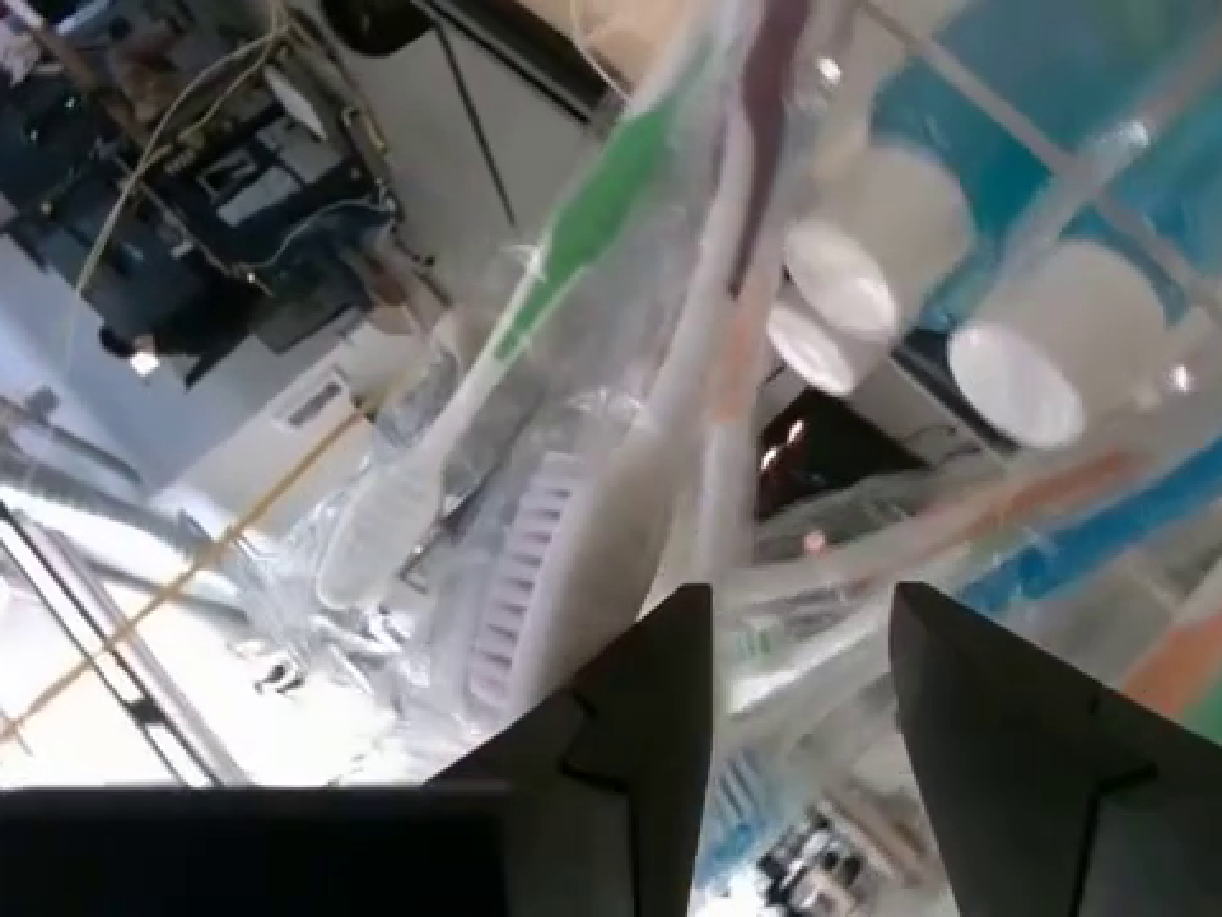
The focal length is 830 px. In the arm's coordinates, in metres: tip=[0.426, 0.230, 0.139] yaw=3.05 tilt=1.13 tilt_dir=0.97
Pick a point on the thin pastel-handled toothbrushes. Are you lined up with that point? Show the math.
Thin pastel-handled toothbrushes: pixel (627, 177)
Where the gripper would land if it went straight down: (989, 420)
Gap right in the image ≈ -0.073 m
Gap up in the image ≈ -0.010 m, after correcting for the viewing angle (in raw pixels, the point is above the landing spot)
Image right, in the arm's axes = (cos(yaw), sin(yaw)) = (cos(3.05), sin(3.05)) = (-0.996, 0.091)
Image up, in the arm's axes = (-sin(yaw), cos(yaw)) = (-0.091, -0.996)
Move = gap right × image right + gap up × image up = -0.073 × (-0.996, 0.091) + (-0.010) × (-0.091, -0.996) = (0.074, 0.003) m
Goal = tip + move = (0.426, 0.230) + (0.074, 0.003) = (0.500, 0.233) m
Length of the move = √(0.074² + 0.003²) = 0.074 m
Lined up (within 0.02 m)? 0.074 ≥ 0.02, so no
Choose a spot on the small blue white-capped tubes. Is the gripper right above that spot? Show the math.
Small blue white-capped tubes: pixel (1159, 192)
Where the gripper would land if it went straight down: (989, 420)
Gap right in the image ≈ -0.005 m, after correcting for the viewing angle (in raw pixels, the point is right of the landing spot)
Gap up in the image ≈ 0.019 m
Image right, in the arm's axes = (cos(yaw), sin(yaw)) = (cos(3.05), sin(3.05)) = (-0.996, 0.091)
Image up, in the arm's axes = (-sin(yaw), cos(yaw)) = (-0.091, -0.996)
Move = gap right × image right + gap up × image up = -0.005 × (-0.996, 0.091) + 0.019 × (-0.091, -0.996) = (0.003, -0.019) m
Goal = tip + move = (0.426, 0.230) + (0.003, -0.019) = (0.429, 0.211) m
Length of the move = √(0.003² + (-0.019)²) = 0.019 m
Lined up (within 0.02 m)? 0.019 < 0.02, so yes
